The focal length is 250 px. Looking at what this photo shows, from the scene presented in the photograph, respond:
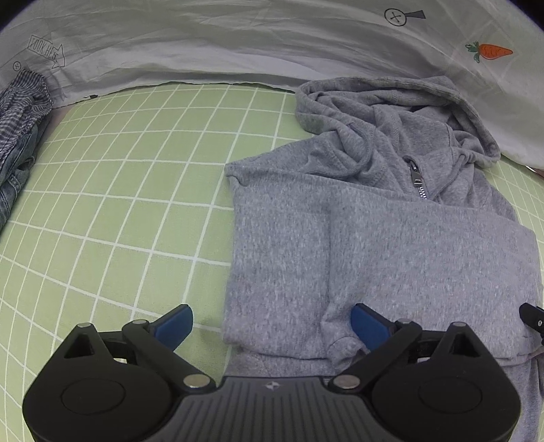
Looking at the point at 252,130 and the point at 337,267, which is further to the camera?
the point at 252,130

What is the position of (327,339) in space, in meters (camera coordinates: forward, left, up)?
(0.139, -0.033, -0.054)

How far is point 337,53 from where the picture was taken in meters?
0.253

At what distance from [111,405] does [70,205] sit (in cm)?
25.3

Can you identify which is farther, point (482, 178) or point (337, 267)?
point (482, 178)

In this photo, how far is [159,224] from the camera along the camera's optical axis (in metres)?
0.197

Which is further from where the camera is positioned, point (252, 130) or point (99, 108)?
point (99, 108)

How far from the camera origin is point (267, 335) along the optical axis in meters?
0.137

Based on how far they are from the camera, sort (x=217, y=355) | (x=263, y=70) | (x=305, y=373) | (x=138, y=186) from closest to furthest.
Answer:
(x=305, y=373), (x=217, y=355), (x=138, y=186), (x=263, y=70)

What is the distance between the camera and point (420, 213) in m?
0.186

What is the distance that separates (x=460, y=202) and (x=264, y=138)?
207mm

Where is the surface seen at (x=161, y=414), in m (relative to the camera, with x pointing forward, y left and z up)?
(0.045, 0.025, -0.039)

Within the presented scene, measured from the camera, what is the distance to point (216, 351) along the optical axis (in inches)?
6.18

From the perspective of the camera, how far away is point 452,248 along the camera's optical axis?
17.6 centimetres

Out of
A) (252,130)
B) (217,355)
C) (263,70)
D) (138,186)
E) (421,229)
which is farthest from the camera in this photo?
(263,70)

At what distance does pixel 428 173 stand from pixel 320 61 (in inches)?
8.11

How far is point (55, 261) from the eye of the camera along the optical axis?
0.583ft

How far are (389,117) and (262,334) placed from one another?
22.9 centimetres

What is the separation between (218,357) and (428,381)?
0.135 metres

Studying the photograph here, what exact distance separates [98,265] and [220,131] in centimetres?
18.2

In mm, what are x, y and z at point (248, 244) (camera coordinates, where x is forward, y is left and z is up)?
(159, 15, 1)

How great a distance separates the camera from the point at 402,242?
177mm

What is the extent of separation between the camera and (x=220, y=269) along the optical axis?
0.183 meters
